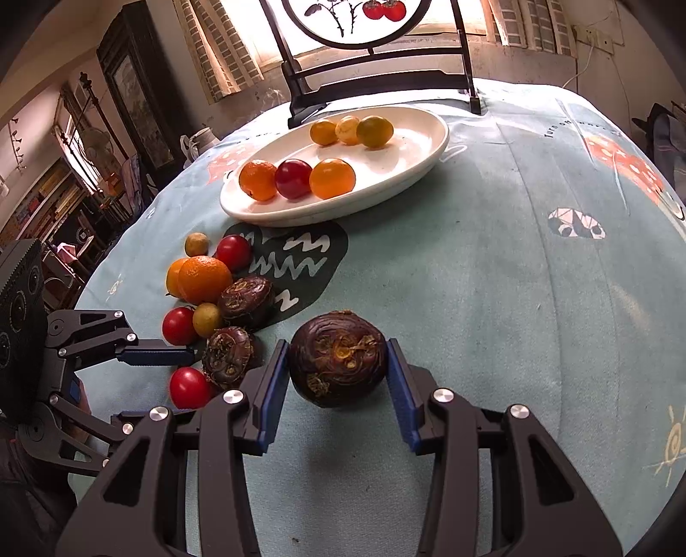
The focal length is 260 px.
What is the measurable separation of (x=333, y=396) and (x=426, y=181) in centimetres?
19.4

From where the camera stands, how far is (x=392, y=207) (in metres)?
0.20

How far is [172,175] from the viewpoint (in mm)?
1408

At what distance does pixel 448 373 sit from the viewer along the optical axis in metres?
0.11

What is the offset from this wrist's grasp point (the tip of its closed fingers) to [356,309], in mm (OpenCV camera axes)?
(9, -19, 28)

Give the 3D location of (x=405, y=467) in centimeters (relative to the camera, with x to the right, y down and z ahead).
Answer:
(2.9, 8.4, 9.3)

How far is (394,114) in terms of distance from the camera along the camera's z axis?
29.3 cm

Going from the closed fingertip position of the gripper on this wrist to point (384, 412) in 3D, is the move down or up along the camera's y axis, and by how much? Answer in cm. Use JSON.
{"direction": "down", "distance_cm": 2.8}

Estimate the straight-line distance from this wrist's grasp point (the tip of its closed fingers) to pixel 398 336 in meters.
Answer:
0.03

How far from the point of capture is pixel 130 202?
152.5 cm

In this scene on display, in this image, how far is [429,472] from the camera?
8.7 centimetres

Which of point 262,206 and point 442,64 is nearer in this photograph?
point 262,206

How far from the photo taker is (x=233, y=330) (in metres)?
0.15

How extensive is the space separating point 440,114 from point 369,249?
30.2 cm

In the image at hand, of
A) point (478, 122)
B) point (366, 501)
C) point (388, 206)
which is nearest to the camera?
point (366, 501)

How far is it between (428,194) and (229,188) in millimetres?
218

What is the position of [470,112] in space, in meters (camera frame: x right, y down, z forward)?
(0.208, -0.267, 0.321)

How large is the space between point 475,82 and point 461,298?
0.58m

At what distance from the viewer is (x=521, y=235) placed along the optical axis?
146 millimetres

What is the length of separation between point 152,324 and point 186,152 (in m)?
1.21

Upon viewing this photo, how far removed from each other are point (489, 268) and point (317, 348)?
111 millimetres

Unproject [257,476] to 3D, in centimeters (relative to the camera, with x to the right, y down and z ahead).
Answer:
(-4.4, 10.5, 10.6)

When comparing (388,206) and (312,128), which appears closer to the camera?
(388,206)

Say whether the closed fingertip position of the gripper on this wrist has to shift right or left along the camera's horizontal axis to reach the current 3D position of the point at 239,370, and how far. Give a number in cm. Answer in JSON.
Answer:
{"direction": "left", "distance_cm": 5.9}

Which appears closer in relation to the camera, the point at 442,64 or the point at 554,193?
the point at 554,193

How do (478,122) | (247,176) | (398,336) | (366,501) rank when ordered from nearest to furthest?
(366,501) → (398,336) → (247,176) → (478,122)

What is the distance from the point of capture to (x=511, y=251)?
0.465 ft
